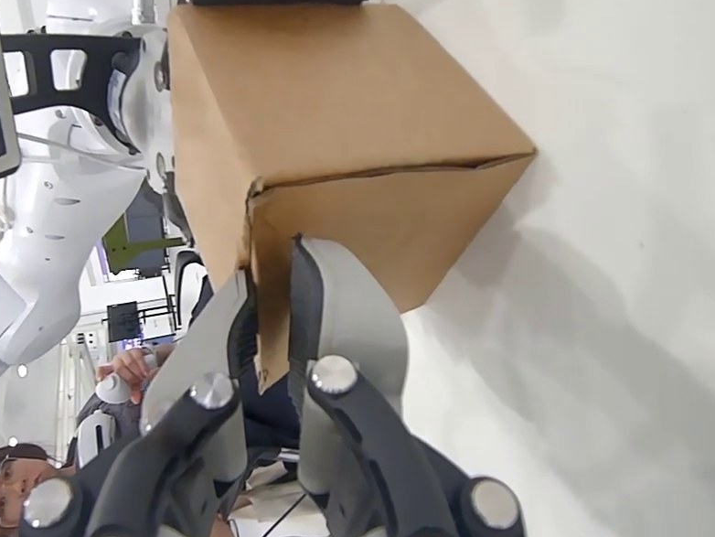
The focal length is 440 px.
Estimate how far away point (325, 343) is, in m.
0.095
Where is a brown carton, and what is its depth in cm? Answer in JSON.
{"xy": [326, 123], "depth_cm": 10.7}
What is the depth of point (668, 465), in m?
0.091
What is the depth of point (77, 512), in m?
0.064
